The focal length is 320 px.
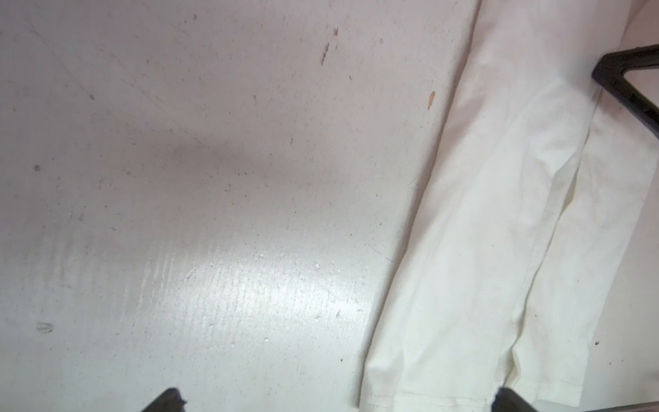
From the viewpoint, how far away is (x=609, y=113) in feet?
0.836

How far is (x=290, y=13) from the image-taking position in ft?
0.500

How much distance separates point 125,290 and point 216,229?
45mm

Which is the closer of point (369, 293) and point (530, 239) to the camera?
point (369, 293)

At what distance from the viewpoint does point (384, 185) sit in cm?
18.6

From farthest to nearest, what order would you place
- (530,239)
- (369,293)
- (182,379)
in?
(530,239), (369,293), (182,379)

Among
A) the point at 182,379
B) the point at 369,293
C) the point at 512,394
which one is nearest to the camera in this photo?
the point at 512,394

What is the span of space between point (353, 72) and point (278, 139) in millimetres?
51

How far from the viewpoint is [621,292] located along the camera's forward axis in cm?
31.5

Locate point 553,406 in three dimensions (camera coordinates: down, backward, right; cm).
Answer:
(18.7, -30.1, 22.3)

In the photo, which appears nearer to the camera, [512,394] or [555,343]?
[512,394]

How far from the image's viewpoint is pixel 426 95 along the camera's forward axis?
0.187 metres

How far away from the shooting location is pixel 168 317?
0.151 metres

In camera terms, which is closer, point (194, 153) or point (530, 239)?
point (194, 153)

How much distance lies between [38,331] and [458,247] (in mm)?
225

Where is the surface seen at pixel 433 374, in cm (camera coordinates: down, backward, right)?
(11.5, -22.4, 7.6)

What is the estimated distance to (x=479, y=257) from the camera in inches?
8.79

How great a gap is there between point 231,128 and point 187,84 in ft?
0.076

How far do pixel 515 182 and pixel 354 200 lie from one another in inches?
5.03

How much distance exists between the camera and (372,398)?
0.679 feet

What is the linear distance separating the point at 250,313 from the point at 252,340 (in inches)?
0.58

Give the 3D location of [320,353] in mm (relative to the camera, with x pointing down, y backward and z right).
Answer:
(83, -187, -5)

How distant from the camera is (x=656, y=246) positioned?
326mm
